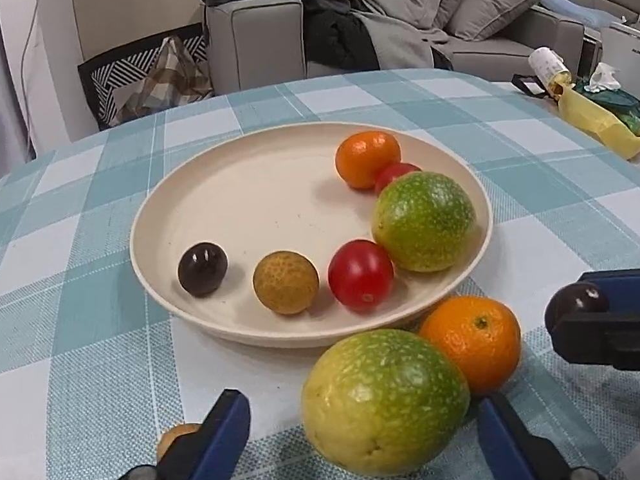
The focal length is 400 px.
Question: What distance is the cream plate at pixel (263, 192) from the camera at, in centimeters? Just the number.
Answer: 28.2

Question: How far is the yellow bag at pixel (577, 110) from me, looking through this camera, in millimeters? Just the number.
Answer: 607

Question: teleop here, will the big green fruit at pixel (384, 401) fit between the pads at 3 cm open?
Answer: No.

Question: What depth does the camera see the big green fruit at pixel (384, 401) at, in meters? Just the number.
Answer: 0.120

